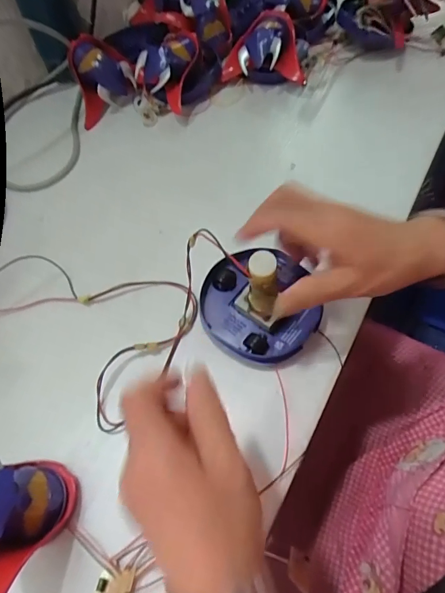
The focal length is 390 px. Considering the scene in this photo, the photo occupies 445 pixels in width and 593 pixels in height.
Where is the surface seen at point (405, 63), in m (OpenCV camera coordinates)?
(0.257, -0.328, 0.546)

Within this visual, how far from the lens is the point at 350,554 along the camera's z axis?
1.373 feet

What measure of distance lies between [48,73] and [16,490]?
0.610 metres

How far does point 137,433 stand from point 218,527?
2.40 inches

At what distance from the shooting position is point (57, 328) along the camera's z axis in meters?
0.398

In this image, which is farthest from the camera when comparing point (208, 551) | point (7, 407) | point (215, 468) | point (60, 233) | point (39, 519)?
point (60, 233)

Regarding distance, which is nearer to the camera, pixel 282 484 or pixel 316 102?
pixel 282 484

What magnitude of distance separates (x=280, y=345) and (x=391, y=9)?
49.2cm

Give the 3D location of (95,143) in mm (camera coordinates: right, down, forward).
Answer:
(-170, -205, 518)

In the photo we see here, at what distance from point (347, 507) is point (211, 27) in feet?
2.217

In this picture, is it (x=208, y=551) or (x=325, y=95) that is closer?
(x=208, y=551)

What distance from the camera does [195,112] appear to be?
1.775 feet

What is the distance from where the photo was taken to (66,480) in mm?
317

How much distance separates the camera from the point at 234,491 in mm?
191

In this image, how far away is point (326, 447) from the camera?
0.623 meters

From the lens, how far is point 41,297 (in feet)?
1.343

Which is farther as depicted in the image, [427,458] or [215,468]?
[427,458]

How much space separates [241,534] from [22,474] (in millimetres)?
193

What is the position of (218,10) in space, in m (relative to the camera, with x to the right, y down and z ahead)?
(-0.005, -0.412, 0.558)

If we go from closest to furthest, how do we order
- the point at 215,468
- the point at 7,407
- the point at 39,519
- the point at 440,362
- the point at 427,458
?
the point at 215,468, the point at 39,519, the point at 7,407, the point at 427,458, the point at 440,362

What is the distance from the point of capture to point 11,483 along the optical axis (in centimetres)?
27.2

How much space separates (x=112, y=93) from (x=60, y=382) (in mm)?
406

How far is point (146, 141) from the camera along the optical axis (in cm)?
52.6
